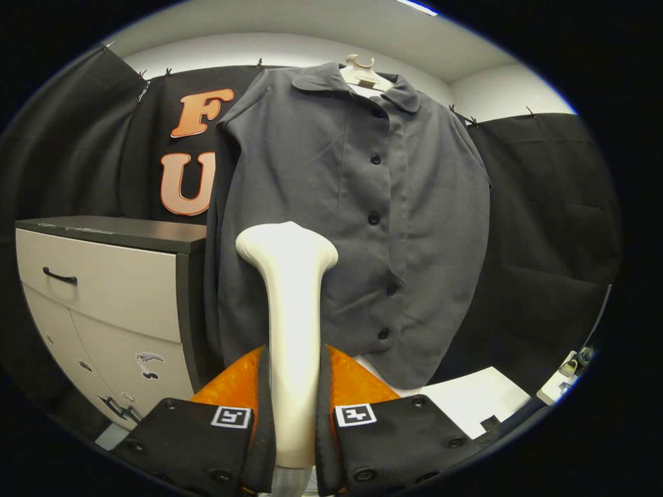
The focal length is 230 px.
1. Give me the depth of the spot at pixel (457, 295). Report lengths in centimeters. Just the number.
33.0
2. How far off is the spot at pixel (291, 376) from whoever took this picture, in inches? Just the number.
4.0
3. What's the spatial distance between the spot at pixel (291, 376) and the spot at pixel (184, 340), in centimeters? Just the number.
24.0
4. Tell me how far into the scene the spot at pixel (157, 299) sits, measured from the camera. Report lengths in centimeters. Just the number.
21.9
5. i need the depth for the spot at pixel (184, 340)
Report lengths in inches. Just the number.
9.5
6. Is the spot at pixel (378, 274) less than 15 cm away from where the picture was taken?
no
